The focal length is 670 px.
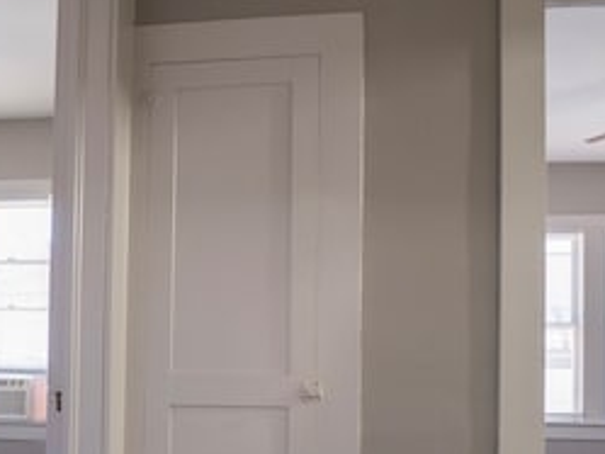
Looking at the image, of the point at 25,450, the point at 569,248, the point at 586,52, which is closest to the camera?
the point at 586,52

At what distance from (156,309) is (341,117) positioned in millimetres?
803

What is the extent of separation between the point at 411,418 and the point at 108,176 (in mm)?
1135

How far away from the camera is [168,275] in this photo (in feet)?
6.79

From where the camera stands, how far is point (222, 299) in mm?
2038

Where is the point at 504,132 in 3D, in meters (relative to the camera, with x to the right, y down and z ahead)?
(0.57, -0.25, 1.99)

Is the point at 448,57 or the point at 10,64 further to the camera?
the point at 10,64

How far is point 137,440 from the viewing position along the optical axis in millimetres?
1963

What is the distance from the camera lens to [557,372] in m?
5.62

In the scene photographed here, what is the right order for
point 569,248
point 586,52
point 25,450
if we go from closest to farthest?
point 586,52 → point 25,450 → point 569,248

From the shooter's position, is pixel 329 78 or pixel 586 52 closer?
pixel 329 78

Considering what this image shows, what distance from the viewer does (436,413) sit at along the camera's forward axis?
1899 mm

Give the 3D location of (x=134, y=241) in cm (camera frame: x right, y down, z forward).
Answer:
(-53, 6, 209)

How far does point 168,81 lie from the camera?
2.18 metres

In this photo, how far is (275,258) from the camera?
2039mm

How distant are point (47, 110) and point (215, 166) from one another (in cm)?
333

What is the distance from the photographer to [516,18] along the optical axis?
2058 millimetres

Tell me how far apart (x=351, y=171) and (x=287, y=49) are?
418mm

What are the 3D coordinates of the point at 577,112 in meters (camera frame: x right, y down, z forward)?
(1.82, -0.72, 4.76)

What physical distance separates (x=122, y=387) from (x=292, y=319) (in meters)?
0.56

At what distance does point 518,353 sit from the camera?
1.87m

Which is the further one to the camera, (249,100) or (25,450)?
(25,450)

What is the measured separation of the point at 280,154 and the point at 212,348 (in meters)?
0.62
